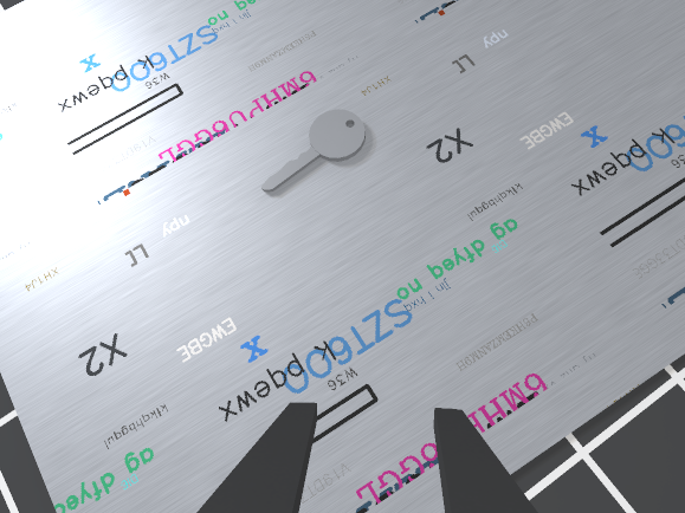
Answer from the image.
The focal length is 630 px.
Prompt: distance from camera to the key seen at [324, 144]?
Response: roughly 11.1 inches

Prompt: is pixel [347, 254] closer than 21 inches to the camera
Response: yes

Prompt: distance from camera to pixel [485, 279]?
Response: roughly 10.0 inches

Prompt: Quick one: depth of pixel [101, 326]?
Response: roughly 10.4 inches

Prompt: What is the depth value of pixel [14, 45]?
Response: roughly 12.8 inches

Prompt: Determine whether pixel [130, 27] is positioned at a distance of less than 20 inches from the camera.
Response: yes

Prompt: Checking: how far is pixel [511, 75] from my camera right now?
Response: roughly 11.3 inches

